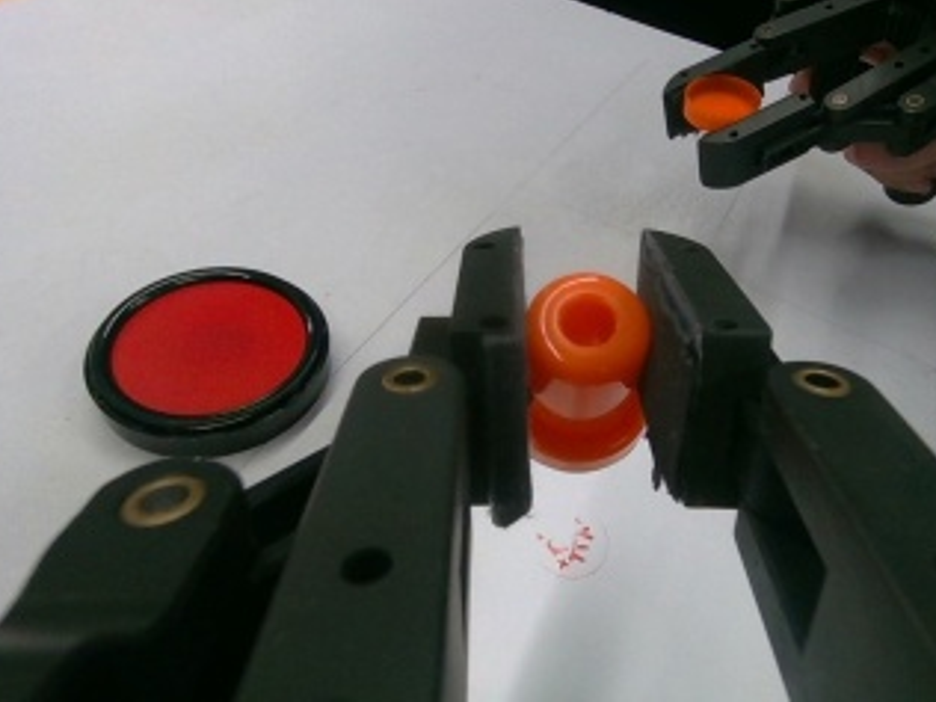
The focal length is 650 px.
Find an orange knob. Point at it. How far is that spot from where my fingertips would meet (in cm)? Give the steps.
Where the fingertips would meet: at (564, 318), depth ≈ 10.8 cm
Orange knob: at (585, 312), depth ≈ 9.8 cm
Forward = object depth − fingertip depth = 9.8 − 10.8 = -1.0 cm
Right of the fingertips ≈ 0.3 cm
Down from the fingertips ≈ -0.1 cm
Straight-line distance = √(forward² + right² + down²) = √((-1.0)² + 0.3² + (-0.1)²) = 1.0 cm
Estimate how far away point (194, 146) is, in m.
0.28
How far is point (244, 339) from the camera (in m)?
0.20
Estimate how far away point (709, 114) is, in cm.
22.8
